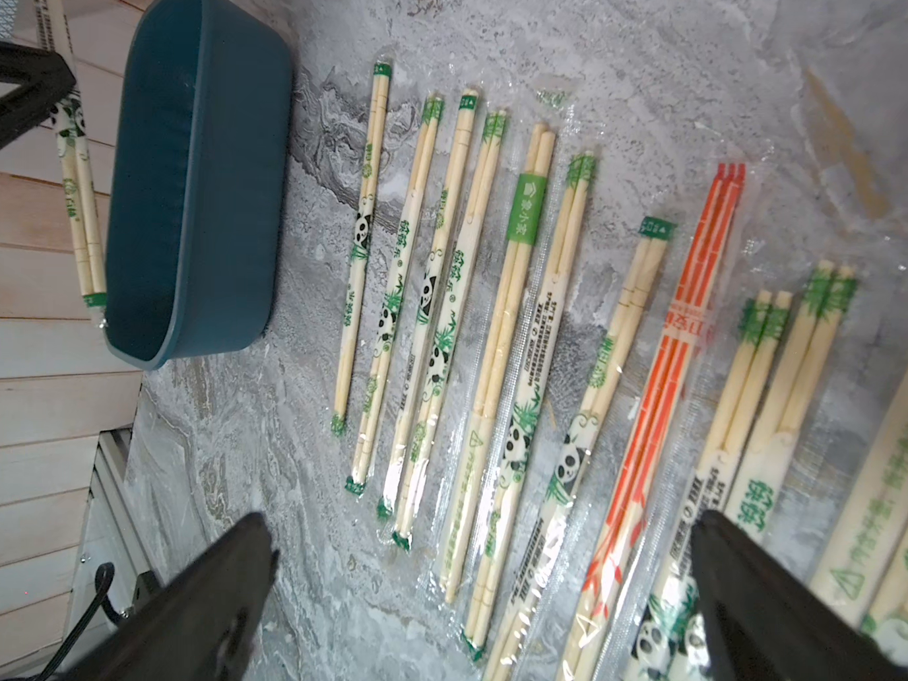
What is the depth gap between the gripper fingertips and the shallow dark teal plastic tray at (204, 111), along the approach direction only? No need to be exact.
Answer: Estimated 8 inches.
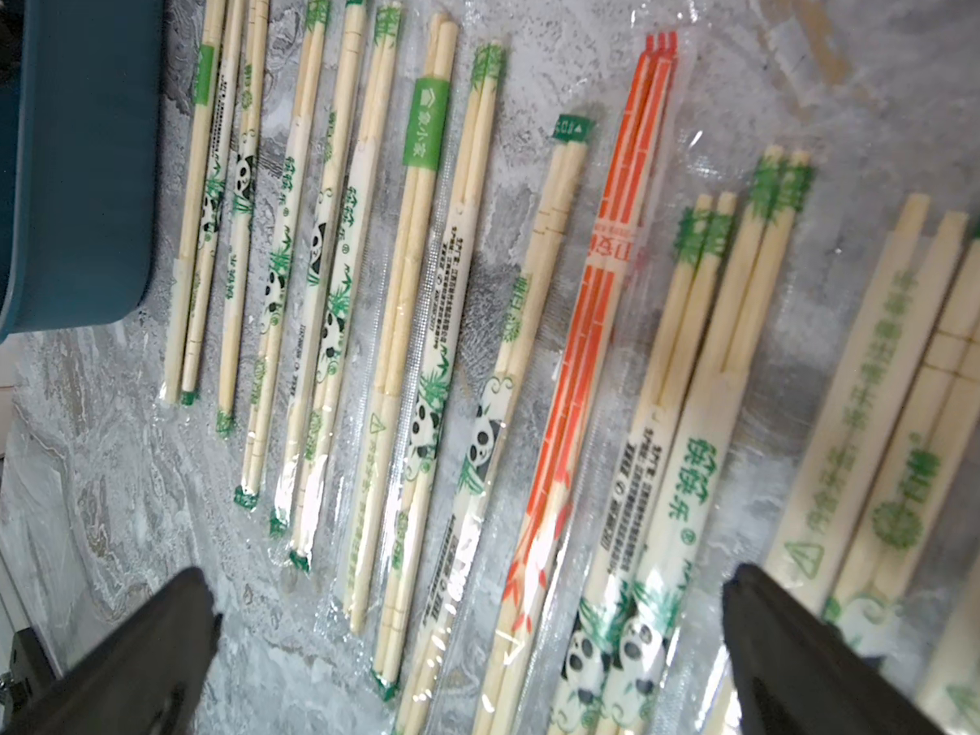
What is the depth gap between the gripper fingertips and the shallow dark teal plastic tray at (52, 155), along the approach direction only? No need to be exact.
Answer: Estimated 7 inches.
